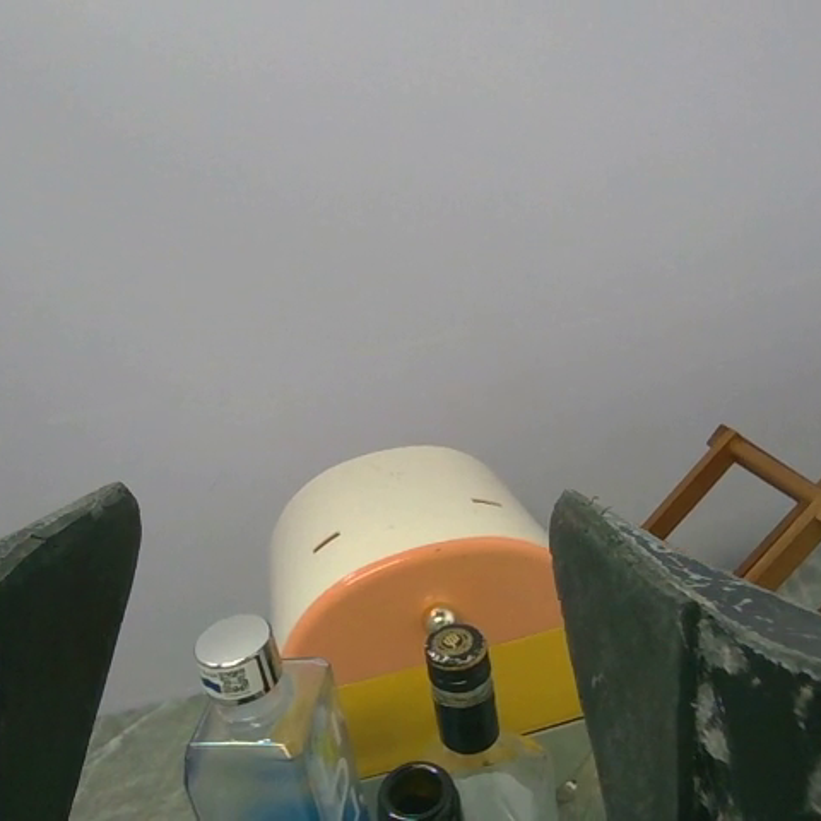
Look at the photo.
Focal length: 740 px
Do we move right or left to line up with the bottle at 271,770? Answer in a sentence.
Relative to my fingers, the bottle at 271,770 is on my left.
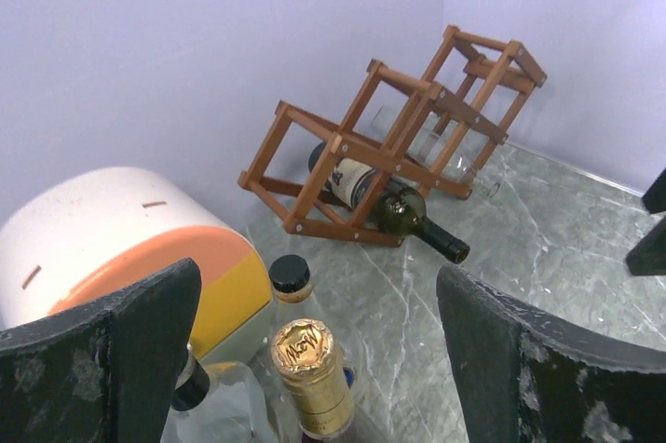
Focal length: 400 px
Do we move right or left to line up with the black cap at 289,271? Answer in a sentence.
Relative to my fingers, the black cap at 289,271 is on my left.
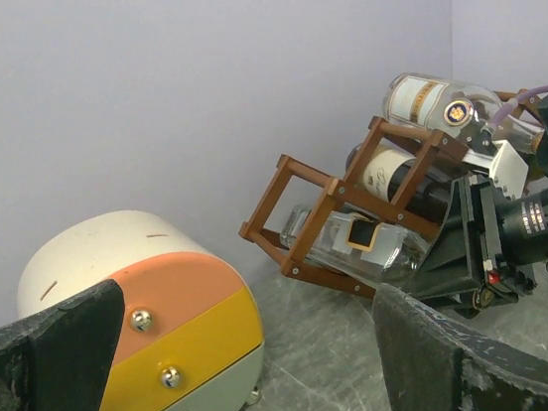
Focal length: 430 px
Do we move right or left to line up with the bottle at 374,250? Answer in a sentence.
Relative to my fingers, the bottle at 374,250 is on my right.
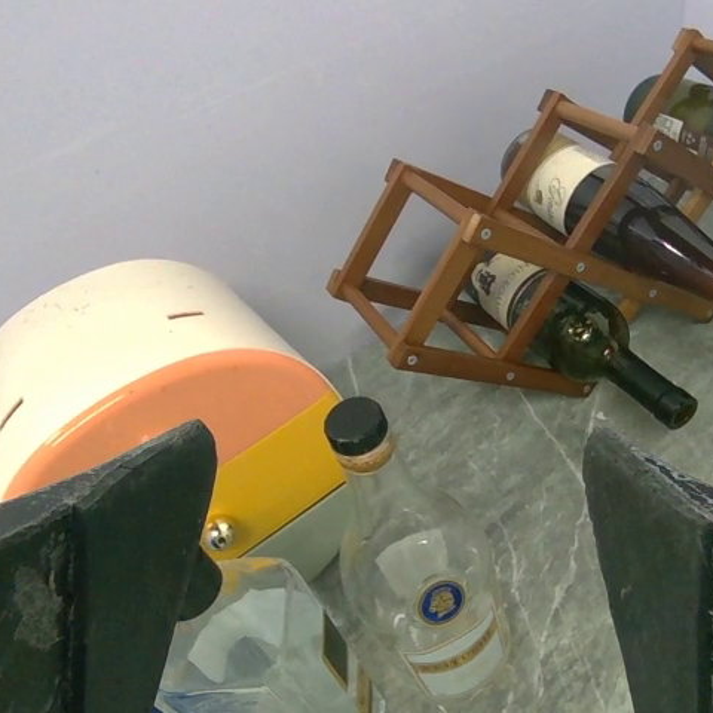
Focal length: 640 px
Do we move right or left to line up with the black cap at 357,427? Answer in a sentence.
Relative to my fingers, the black cap at 357,427 is on my left.
